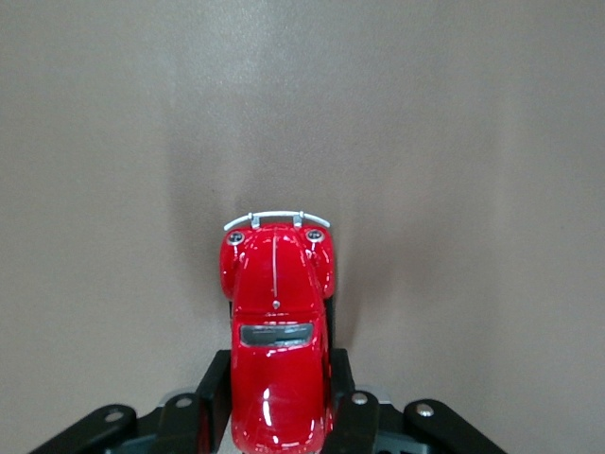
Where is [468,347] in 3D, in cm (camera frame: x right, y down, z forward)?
(7.4, 5.3, 16.5)

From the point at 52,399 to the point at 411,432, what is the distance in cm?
16.2

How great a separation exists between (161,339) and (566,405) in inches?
7.44

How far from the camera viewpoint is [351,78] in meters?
0.149

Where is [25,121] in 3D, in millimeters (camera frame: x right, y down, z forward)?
(-117, -46, 151)

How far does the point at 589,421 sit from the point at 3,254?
27.6 cm

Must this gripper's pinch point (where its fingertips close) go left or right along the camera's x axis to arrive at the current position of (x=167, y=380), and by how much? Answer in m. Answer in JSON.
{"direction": "left", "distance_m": 0.053}

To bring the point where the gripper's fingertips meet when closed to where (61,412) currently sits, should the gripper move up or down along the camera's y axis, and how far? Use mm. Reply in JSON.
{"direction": "down", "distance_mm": 22}

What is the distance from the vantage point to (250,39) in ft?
0.482

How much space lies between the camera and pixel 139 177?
154 millimetres

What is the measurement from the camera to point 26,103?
0.150m

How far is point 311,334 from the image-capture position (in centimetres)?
13.2

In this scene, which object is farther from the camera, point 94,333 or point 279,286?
point 94,333

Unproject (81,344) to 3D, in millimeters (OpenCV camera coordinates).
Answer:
(-101, 51, 164)

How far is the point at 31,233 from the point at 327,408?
0.144 metres

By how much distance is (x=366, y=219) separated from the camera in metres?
0.157

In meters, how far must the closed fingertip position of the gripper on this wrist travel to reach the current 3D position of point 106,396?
0.083

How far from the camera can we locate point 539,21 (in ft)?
0.480

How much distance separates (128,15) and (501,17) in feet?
0.492

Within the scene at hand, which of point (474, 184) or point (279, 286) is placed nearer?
point (279, 286)

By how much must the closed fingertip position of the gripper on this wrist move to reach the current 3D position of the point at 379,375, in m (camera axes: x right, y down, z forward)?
(0.044, 0.004, 0.002)

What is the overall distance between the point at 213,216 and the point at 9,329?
0.106m

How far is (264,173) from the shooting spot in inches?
6.07

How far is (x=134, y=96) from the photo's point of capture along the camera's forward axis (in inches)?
5.90
